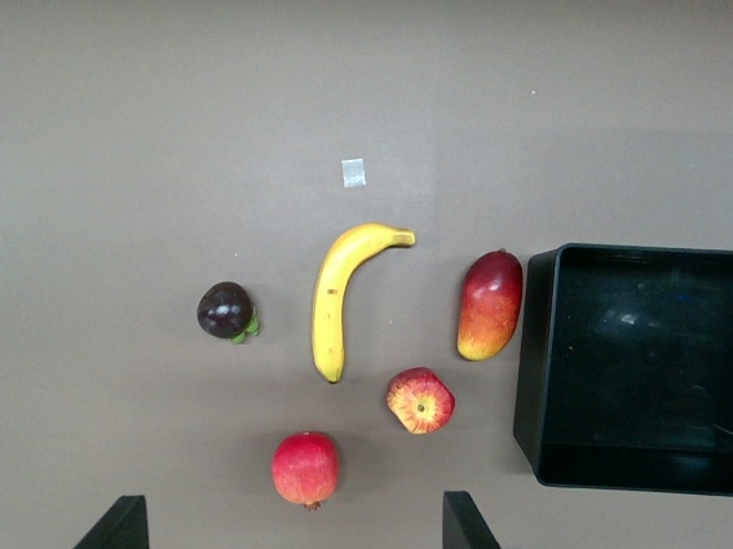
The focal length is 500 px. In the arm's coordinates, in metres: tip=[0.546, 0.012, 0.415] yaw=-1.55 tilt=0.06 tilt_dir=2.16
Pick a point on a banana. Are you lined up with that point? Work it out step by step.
Banana: pixel (332, 304)
Going straight down, the gripper lands at: (337, 330)
Gap right in the picture ≈ -0.004 m
Gap up in the picture ≈ 0.029 m
Picture right, in the arm's axes = (cos(yaw), sin(yaw)) = (cos(-1.55), sin(-1.55)) = (0.021, -1.000)
Picture up, in the arm's axes = (-sin(yaw), cos(yaw)) = (1.000, 0.021)
Move = gap right * picture right + gap up * picture up = -0.004 * (0.021, -1.000) + 0.029 * (1.000, 0.021) = (0.029, 0.005) m
Goal = tip + move = (0.546, 0.012) + (0.029, 0.005) = (0.575, 0.017) m
Distance to move = sqrt(0.029^2 + 0.005^2) = 0.029 m
Lined up (within 0.02 m)? 0.029 >= 0.02, so no
